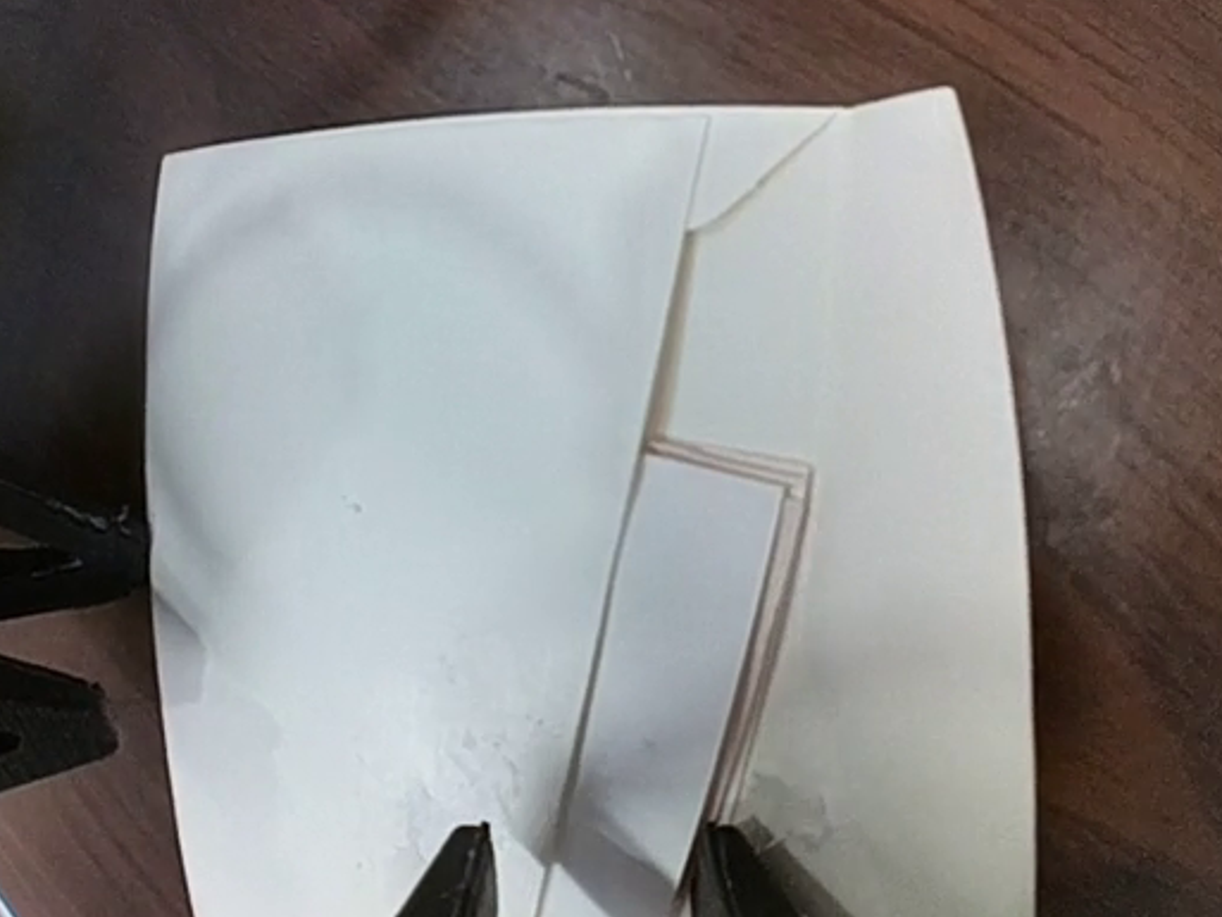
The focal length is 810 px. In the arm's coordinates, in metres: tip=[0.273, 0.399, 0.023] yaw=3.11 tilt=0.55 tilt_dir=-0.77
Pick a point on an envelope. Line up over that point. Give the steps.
Envelope: pixel (525, 398)
Going straight down, the gripper lands at: (613, 844)
Offset right in the image ≈ -0.011 m
Offset up in the image ≈ 0.059 m
Image right, in the arm's axes = (cos(yaw), sin(yaw)) = (cos(3.11), sin(3.11)) = (-1.000, 0.032)
Image up, in the arm's axes = (-sin(yaw), cos(yaw)) = (-0.032, -1.000)
Move = offset right × image right + offset up × image up = -0.011 × (-1.000, 0.032) + 0.059 × (-0.032, -1.000) = (0.009, -0.059) m
New position = tip + move = (0.273, 0.399) + (0.009, -0.059) = (0.282, 0.340) m
Length of the move = √(0.009² + (-0.059)²) = 0.060 m
Lined up to begin with (within 0.02 m)? 0.060 ≥ 0.02, so no
